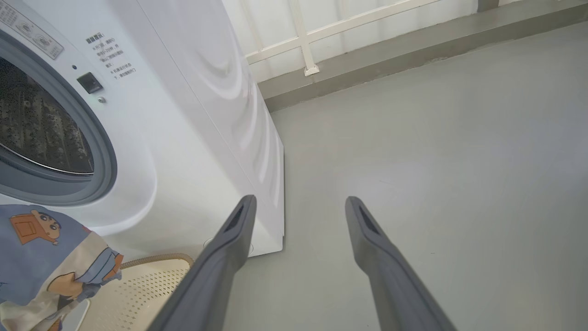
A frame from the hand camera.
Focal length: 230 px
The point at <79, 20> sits 20.2 centimeters from the camera.
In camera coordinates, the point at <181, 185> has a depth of 34.5 centimeters.
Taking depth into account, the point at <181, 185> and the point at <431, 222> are 46.0 centimeters apart.
